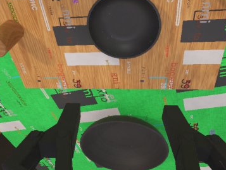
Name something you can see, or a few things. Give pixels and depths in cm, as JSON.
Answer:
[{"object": "cylinder", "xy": [3, 38], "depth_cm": 27.4}, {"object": "bowl", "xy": [123, 24], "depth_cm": 29.2}]

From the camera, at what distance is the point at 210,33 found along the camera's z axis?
0.293 metres

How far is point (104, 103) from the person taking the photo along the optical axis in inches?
16.55

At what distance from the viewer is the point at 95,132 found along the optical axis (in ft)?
1.543

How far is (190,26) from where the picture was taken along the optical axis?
0.289 meters

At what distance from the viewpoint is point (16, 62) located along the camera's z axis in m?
0.369

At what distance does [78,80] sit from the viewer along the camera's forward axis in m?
0.382

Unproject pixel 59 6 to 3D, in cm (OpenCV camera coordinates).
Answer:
(-8.0, -11.8, 28.6)

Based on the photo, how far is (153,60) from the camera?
1.100 ft

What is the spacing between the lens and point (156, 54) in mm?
326

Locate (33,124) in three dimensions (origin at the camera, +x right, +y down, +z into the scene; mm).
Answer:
(-196, 96, 497)

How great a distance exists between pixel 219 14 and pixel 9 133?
544 millimetres
